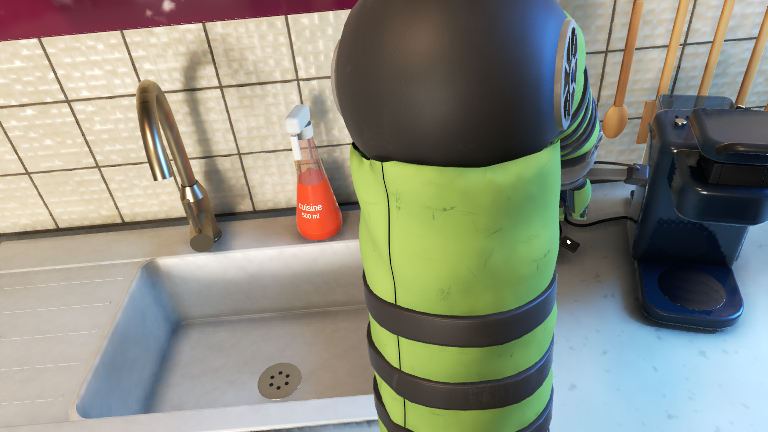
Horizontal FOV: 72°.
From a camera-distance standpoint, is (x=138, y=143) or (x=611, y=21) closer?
(x=611, y=21)

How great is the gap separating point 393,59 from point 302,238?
83.7cm

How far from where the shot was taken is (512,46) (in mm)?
188

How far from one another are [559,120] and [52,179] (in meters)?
1.086

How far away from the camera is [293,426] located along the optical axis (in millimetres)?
696

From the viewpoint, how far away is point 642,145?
1.047 m

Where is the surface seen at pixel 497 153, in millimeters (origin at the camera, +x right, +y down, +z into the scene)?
(44, -24, 205)

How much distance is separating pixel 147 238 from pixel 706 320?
38.29 inches

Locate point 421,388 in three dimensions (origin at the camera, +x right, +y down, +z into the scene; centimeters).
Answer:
(1.7, 8.0, 24.8)

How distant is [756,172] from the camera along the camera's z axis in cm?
64.7

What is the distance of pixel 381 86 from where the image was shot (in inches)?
7.80

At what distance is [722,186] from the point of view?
666 millimetres

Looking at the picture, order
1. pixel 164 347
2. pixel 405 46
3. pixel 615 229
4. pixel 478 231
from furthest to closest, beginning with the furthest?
pixel 164 347 → pixel 615 229 → pixel 478 231 → pixel 405 46

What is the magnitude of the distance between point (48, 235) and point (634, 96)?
3.886ft

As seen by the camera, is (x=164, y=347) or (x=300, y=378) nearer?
(x=300, y=378)

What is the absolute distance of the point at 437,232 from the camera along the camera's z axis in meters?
0.217

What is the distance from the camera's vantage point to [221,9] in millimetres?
531

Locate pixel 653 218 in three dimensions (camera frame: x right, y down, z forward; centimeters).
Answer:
(41.5, 0.4, 82.2)

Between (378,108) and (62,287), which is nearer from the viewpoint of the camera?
(378,108)

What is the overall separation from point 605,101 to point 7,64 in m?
1.047

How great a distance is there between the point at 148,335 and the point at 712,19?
113.5 centimetres

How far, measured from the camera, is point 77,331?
2.834 ft

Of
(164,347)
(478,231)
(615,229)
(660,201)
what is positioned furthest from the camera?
(164,347)
